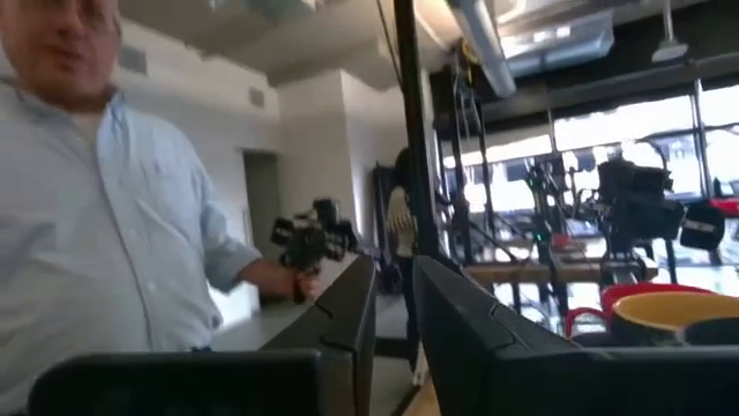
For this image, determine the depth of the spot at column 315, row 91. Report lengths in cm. 478.1cm or so.
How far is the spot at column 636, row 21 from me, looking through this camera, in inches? Approximately 156.5in.
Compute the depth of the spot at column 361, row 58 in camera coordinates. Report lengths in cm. Roughly 446.0cm.
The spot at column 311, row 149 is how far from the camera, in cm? It's 484.4cm away.
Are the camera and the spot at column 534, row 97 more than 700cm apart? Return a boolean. False
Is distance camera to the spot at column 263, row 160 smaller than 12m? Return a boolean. True
